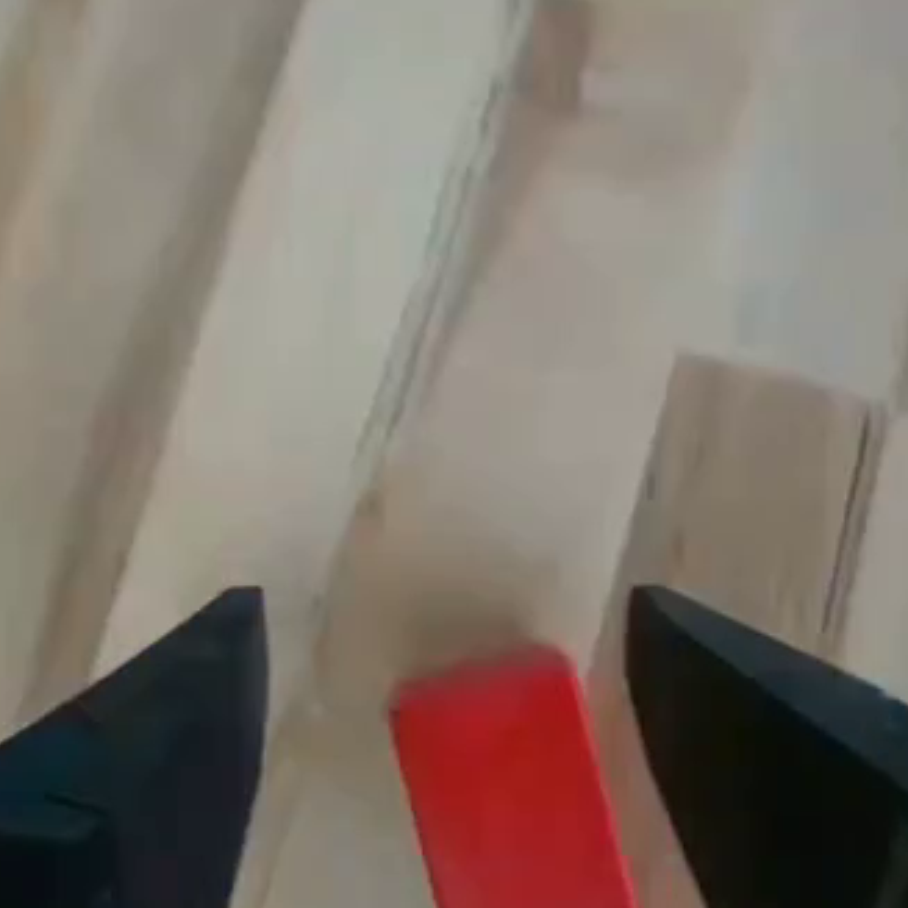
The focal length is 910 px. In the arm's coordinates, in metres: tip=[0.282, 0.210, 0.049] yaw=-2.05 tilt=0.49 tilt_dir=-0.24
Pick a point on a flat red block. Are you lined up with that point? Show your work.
Flat red block: pixel (509, 798)
Going straight down, the gripper lands at: (469, 608)
Offset right in the image ≈ 0.006 m
Offset up in the image ≈ -0.024 m
Image right, in the arm's axes = (cos(yaw), sin(yaw)) = (cos(-2.05), sin(-2.05)) = (-0.461, -0.887)
Image up, in the arm's axes = (-sin(yaw), cos(yaw)) = (0.887, -0.461)
Move = offset right · image right + offset up · image up = 0.006 · (-0.461, -0.887) + (-0.024) · (0.887, -0.461) = (-0.024, 0.006) m
New position = tip + move = (0.282, 0.210) + (-0.024, 0.006) = (0.258, 0.216) m
Length of the move = √((-0.024)² + 0.006²) = 0.025 m
Lined up (within 0.02 m)? 0.025 ≥ 0.02, so no
